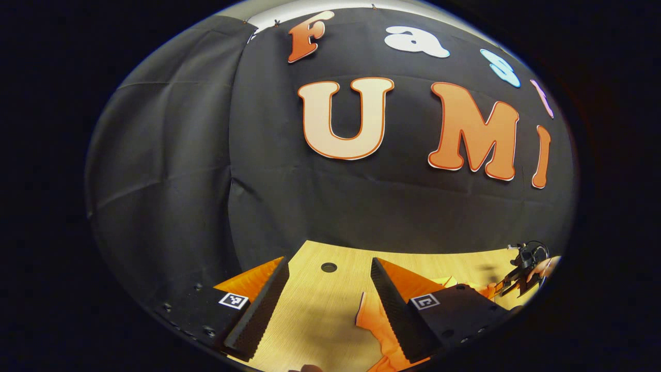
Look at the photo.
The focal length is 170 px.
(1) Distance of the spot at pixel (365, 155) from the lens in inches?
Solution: 19.8 in.
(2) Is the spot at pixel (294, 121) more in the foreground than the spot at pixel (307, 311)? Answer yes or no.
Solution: No.
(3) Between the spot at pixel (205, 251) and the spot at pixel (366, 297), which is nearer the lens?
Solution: The spot at pixel (366, 297).
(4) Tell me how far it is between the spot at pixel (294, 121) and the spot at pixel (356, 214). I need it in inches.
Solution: 18.1 in.
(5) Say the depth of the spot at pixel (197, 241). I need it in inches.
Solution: 16.8 in.
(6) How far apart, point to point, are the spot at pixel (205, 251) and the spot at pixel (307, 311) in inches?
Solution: 17.5 in.
